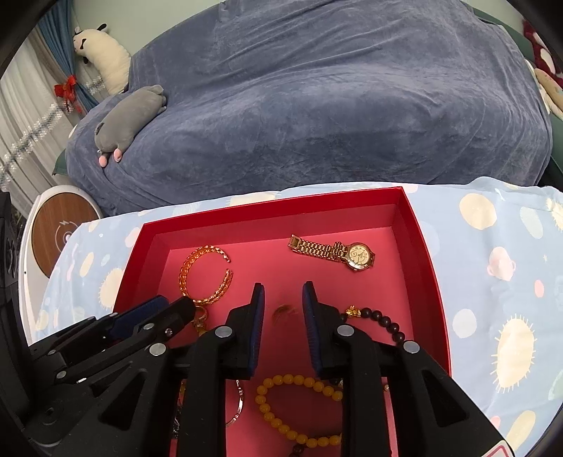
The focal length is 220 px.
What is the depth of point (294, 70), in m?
0.64
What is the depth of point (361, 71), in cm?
52.5
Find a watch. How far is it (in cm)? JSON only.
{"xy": [356, 256], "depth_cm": 16.0}
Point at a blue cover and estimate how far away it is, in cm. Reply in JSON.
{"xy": [282, 94], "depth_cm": 53.1}
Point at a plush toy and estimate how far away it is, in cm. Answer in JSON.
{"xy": [116, 132], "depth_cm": 65.5}
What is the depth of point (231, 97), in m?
0.64
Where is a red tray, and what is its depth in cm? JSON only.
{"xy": [399, 286], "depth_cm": 14.5}
